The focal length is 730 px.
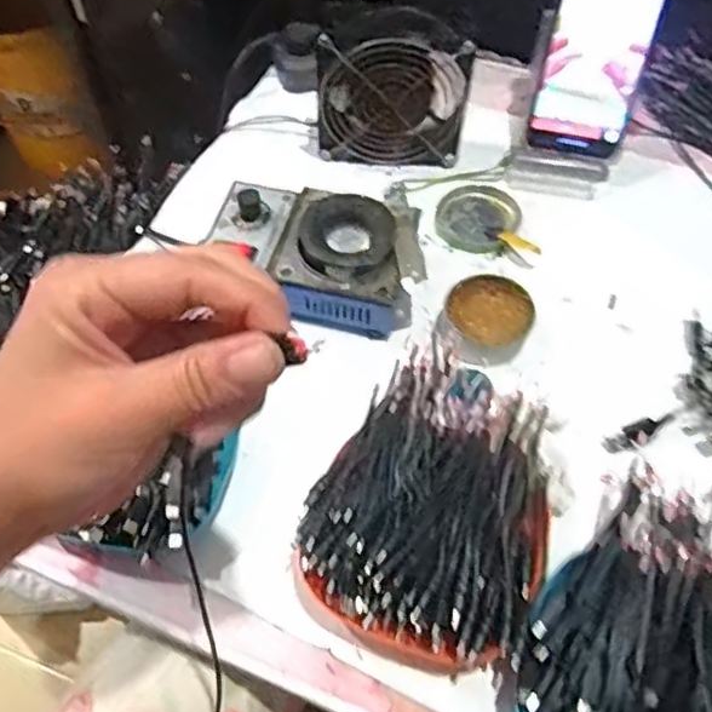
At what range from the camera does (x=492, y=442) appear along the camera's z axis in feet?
1.479

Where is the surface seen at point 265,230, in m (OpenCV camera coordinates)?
(-0.068, -0.093, 0.552)

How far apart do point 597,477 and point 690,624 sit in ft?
0.371

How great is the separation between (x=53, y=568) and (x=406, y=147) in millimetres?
426

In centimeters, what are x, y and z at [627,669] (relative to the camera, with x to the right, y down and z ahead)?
(14.0, 16.2, 38.0)

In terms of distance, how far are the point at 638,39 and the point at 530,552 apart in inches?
15.88

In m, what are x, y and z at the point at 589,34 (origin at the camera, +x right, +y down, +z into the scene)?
(0.176, -0.244, 0.591)

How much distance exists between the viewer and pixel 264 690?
1.473ft

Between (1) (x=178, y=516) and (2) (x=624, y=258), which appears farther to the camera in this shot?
(2) (x=624, y=258)

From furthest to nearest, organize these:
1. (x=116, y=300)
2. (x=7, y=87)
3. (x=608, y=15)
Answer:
(x=7, y=87) → (x=608, y=15) → (x=116, y=300)

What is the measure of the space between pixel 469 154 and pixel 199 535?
39.7 cm

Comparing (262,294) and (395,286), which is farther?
(395,286)

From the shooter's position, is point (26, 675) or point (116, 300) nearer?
point (116, 300)

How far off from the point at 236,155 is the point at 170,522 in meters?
0.359

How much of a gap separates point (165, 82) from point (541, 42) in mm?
471

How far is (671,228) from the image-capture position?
60.2 centimetres

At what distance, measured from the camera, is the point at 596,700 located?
0.372m

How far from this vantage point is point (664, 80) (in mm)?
673

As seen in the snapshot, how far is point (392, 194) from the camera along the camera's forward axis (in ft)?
1.838

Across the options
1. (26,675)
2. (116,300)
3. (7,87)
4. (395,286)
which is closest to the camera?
(116,300)

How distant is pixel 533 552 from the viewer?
1.405 feet

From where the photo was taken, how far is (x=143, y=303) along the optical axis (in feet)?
0.737

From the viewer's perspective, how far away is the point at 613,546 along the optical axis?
1.363 feet
